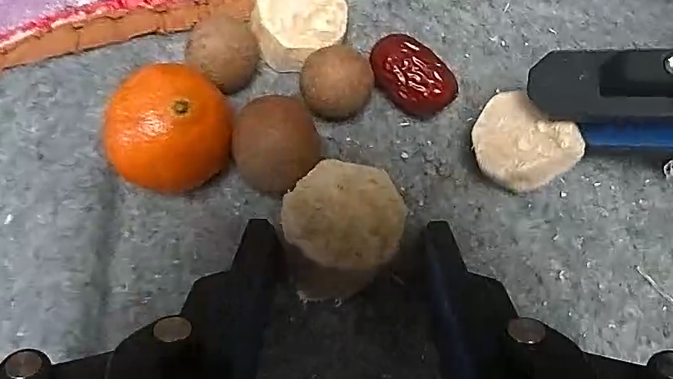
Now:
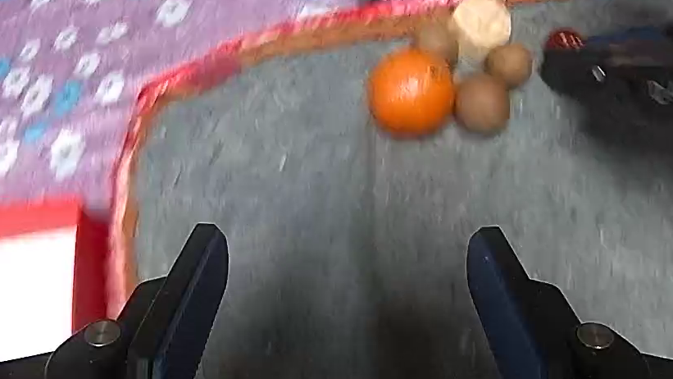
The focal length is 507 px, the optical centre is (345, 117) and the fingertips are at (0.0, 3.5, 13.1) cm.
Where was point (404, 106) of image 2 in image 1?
[140, 152]
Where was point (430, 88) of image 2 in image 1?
[177, 127]
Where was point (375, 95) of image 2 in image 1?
[108, 134]
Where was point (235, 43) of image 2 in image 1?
out of view
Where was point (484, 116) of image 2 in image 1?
[275, 166]
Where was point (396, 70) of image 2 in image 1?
[131, 98]
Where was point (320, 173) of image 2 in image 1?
[48, 238]
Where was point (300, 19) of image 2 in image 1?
[57, 11]
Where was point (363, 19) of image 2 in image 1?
[127, 11]
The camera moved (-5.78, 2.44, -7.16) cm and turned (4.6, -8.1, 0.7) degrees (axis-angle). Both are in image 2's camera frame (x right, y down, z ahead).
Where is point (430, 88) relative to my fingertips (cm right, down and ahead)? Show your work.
Match in image 1: (177, 127)
Lens distortion: small
Corrected for the turn = (177, 127) rotated by (-4.6, 8.1, -0.7) degrees = (253, 168)
Parallax in x = 253 − 430 = -177 px
Pixels from centre = 253 − 345 = -92 px
Depth = (focal length × move right − pixels from centre × move ahead) ÷ parallax = (507 × (-5.78) − (-92) × (-7.16)) ÷ (-177) = (-2930.46 − 658.72) ÷ (-177) = -3589.18 ÷ (-177) = 20.3 cm
Right of the camera = (x − centre x) × depth ÷ focal length = (430 − 345) × 20.3 ÷ 507 = 3.4 cm
Down from the camera = (y − centre y) × depth ÷ focal length = (88 − 117) × 20.3 ÷ 507 = -1.2 cm
From the fingertips = (right, down, depth) − fingertips = (3.4, -1.2, 20.3) − (0.0, 3.5, 13.1) = (3.4, -4.7, 7.2) cm
Would the fingertips close on that exact spot? no
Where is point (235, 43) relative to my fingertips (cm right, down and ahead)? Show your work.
Match in image 1: out of view, so can't triangulate
Depth ≈ 24.8 cm
Right of the camera = (x − centre x) × depth ÷ focal length = (235 − 345) × 24.8 ÷ 507 = -5.4 cm
Down from the camera = (y − centre y) × depth ÷ focal length = (43 − 117) × 24.8 ÷ 507 = -3.6 cm
From the fingertips = (right, down, depth) − fingertips = (-5.4, -3.6, 24.8) − (0.0, 3.5, 13.1) = (-5.4, -7.1, 11.7) cm
Would the fingertips close on that exact spot? no
